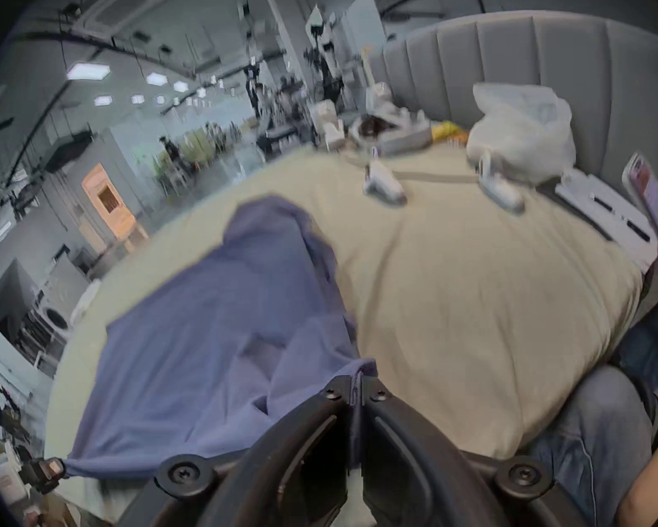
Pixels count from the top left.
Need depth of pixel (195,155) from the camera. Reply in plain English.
I'd say 551.8 cm.
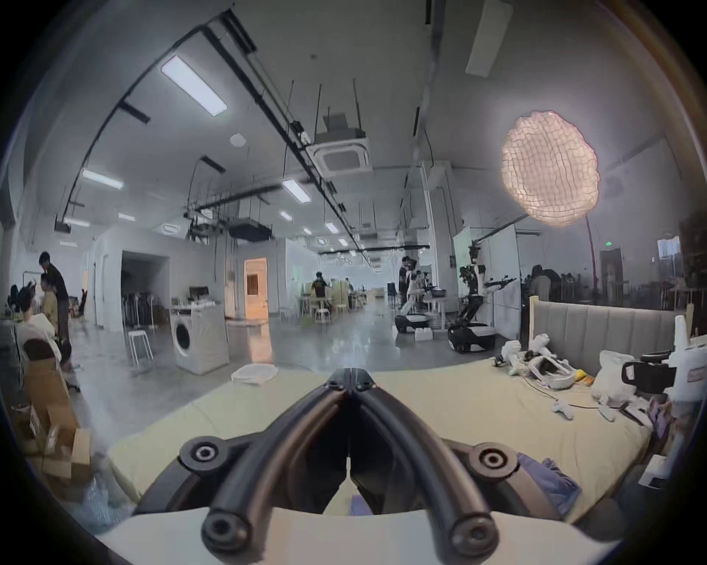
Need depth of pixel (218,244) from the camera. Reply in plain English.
I'd say 678.8 cm.
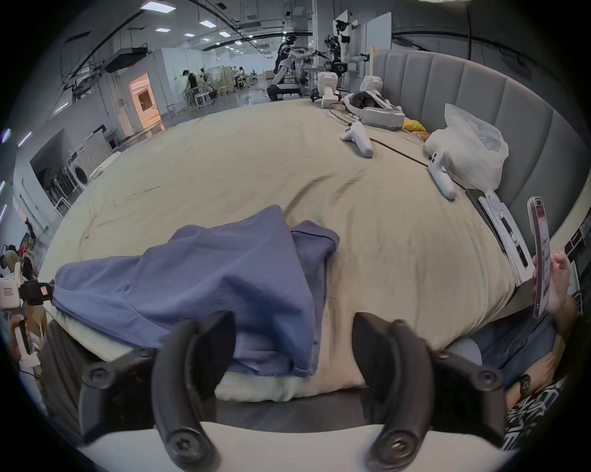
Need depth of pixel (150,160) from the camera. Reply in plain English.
I'd say 45.2 cm.
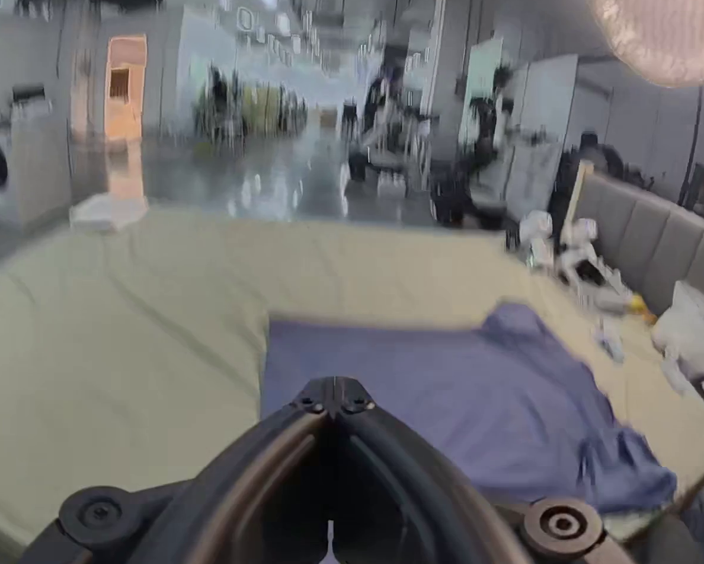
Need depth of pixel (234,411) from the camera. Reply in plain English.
I'd say 43.1 cm.
